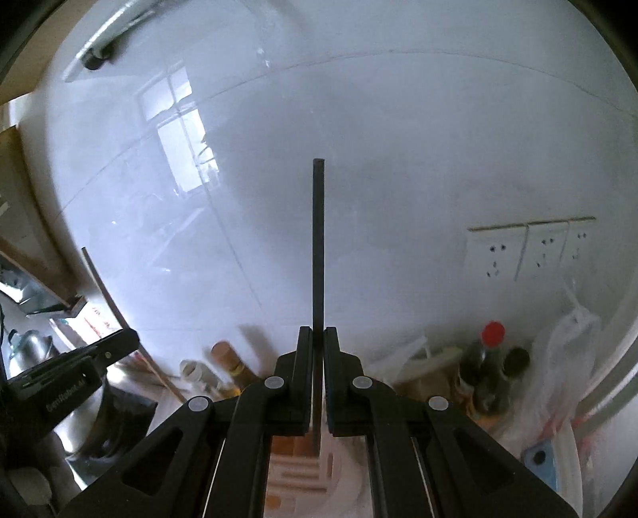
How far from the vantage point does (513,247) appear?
0.762ft

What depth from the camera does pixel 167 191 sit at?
0.224m

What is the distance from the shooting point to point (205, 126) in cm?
18.4

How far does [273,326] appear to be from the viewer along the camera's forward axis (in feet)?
1.118

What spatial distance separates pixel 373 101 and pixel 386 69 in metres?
0.033

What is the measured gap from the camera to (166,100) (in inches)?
6.41

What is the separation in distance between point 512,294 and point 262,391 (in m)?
0.357

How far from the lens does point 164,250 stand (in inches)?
10.73

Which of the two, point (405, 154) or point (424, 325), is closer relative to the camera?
point (405, 154)

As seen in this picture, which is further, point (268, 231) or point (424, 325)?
point (424, 325)

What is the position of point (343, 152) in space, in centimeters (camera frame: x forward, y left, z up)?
(19.8, -2.0, 10.3)

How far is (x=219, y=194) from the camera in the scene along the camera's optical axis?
0.744 feet

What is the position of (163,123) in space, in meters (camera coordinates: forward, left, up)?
(0.178, 0.159, 0.148)

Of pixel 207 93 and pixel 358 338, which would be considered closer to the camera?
pixel 207 93

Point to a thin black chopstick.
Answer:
(318, 247)

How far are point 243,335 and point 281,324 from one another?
0.075 m

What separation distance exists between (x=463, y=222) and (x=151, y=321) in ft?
1.666

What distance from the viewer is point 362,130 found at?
18.4 centimetres
